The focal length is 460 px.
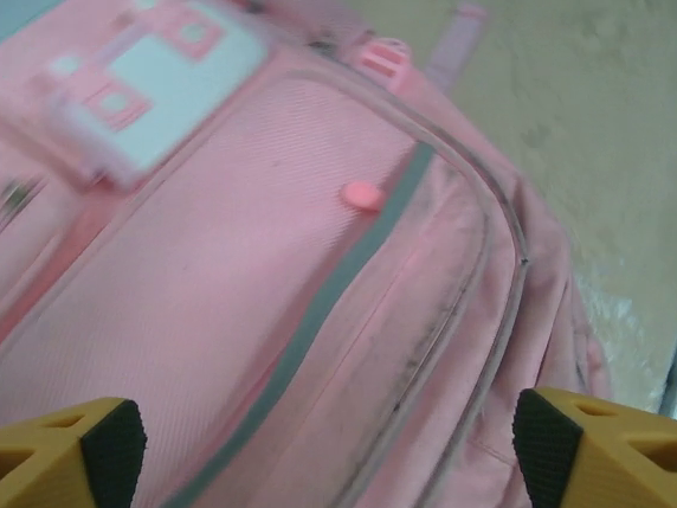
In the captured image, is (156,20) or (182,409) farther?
(156,20)

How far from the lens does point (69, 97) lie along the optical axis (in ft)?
0.738

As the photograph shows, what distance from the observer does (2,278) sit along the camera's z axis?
190 millimetres

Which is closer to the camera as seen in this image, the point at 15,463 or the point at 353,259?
the point at 15,463

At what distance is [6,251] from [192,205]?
0.083 meters

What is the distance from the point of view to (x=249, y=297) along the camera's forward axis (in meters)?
0.195

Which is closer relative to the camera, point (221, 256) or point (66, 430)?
point (66, 430)

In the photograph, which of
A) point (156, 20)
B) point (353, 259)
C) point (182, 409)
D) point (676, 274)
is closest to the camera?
point (182, 409)

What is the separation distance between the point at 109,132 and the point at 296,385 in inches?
5.88

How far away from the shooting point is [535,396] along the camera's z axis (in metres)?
0.087

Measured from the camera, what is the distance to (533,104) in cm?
34.2

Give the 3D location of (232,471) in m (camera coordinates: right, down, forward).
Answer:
(-0.038, 0.079, 0.166)

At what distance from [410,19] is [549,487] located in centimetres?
37.0

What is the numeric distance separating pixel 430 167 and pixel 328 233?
6.1cm

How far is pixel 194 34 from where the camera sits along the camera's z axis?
0.244 meters

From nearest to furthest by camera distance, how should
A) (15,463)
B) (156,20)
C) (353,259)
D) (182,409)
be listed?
(15,463), (182,409), (353,259), (156,20)

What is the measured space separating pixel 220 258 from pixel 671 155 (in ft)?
1.048

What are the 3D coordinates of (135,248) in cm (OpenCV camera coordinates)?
(-8.9, -0.3, 19.7)

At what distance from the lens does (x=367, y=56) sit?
11.29 inches

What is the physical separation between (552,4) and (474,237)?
279 millimetres

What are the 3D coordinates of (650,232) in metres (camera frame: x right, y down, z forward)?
(0.203, -0.014, 0.305)

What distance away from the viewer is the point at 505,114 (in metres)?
0.338

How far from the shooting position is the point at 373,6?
37.7 cm
